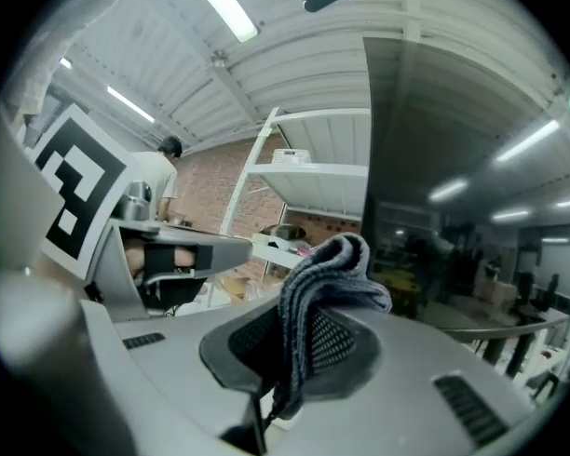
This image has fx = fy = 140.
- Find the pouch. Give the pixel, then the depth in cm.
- no pouch in this image
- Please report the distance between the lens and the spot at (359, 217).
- 101.1 centimetres
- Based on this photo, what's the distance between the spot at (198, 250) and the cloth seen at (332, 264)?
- 9.9 centimetres
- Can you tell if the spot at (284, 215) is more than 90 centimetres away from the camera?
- yes
